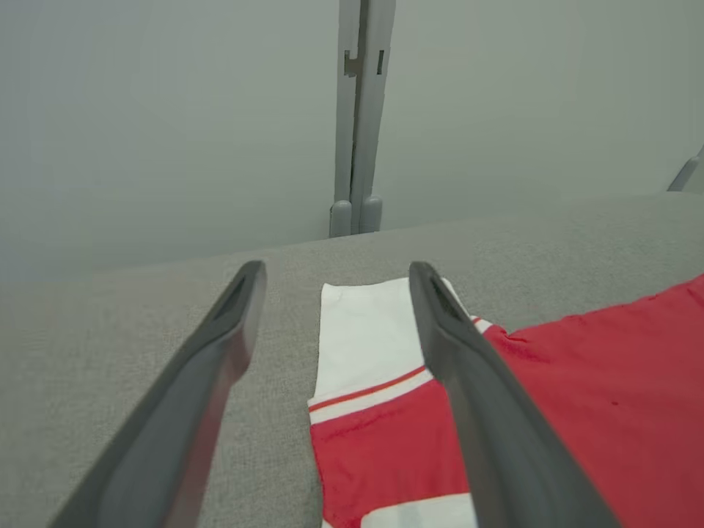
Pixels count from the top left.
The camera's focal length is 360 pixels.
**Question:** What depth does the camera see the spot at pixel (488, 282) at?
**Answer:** 34.6cm from the camera.

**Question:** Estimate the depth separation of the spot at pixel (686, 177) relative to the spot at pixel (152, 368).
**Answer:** Roughly 74.6cm.

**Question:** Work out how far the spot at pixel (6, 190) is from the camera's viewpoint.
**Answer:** Looks like 46.3cm.

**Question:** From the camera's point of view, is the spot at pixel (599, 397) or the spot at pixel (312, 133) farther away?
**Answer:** The spot at pixel (312, 133) is the more distant one.

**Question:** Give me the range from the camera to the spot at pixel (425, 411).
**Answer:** I'd estimate 24.7cm.

